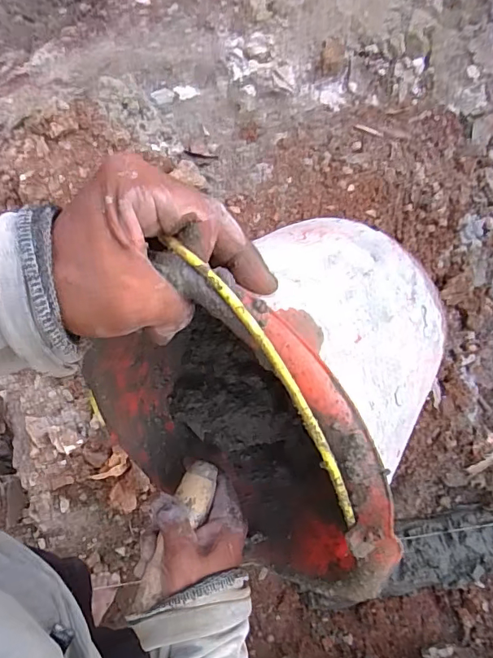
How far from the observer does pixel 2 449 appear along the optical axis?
131.4 cm

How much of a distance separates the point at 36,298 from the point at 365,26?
173.0 centimetres

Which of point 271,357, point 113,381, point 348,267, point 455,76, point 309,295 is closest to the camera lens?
point 271,357

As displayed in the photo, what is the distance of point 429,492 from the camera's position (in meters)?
1.266

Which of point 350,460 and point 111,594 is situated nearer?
point 350,460

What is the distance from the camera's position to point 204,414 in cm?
42.6

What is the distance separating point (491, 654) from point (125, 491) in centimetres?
96.2

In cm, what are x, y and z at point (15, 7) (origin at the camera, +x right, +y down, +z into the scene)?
(-98.2, -127.0, 217.9)

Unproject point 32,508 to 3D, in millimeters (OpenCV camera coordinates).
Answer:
(-551, 473, 1108)

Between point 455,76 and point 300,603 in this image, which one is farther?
point 455,76

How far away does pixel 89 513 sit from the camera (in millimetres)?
1155

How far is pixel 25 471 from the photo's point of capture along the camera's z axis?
3.645 feet

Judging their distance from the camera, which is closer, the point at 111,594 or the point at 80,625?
the point at 80,625

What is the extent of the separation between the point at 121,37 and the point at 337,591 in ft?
6.130

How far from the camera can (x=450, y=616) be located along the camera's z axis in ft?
3.774

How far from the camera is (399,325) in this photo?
32.5 cm

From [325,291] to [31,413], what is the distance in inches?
43.43

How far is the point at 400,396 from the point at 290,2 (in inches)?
68.88

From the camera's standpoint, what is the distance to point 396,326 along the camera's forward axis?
1.056 ft

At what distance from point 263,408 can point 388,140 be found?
1.243 metres

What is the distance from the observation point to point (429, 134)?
5.338 feet

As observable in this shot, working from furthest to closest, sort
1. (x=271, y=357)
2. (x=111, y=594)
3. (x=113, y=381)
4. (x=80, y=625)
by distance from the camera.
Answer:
(x=111, y=594)
(x=80, y=625)
(x=113, y=381)
(x=271, y=357)

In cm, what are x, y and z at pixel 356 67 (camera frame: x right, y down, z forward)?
(31.0, -73.1, 162.7)
